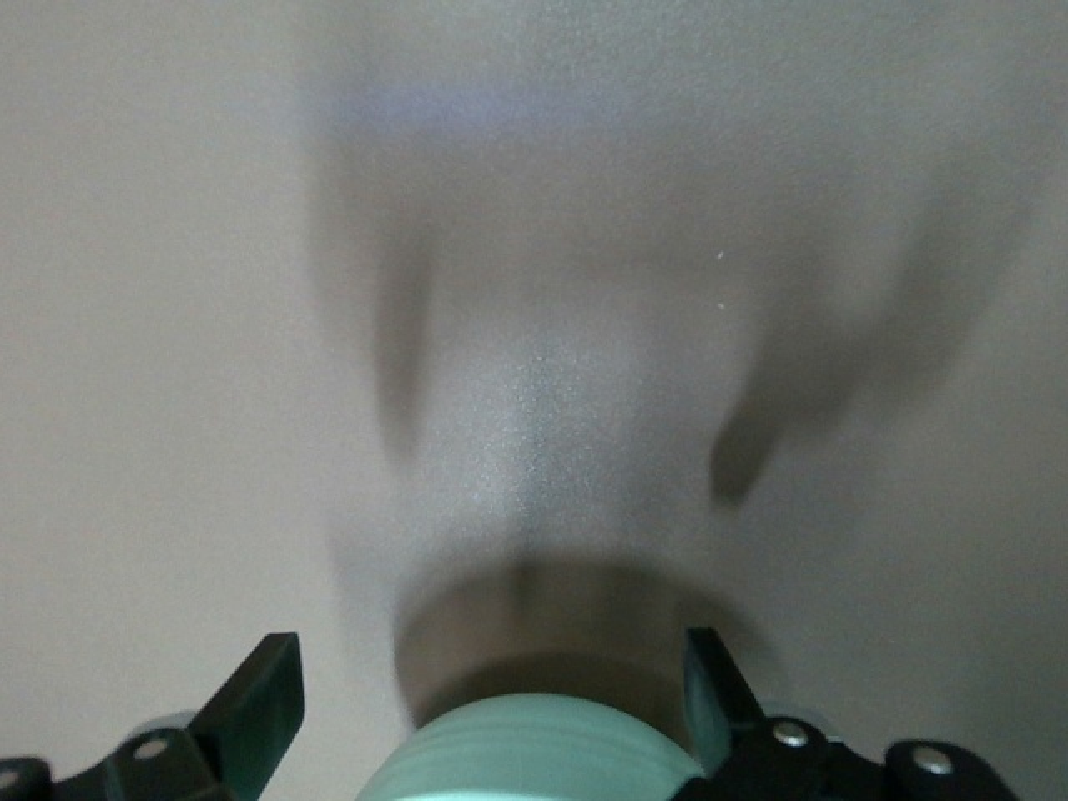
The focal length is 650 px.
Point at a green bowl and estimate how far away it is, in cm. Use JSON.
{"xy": [506, 746], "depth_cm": 17.0}
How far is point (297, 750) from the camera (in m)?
0.243
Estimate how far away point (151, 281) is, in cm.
17.0
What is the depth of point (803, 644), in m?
0.190
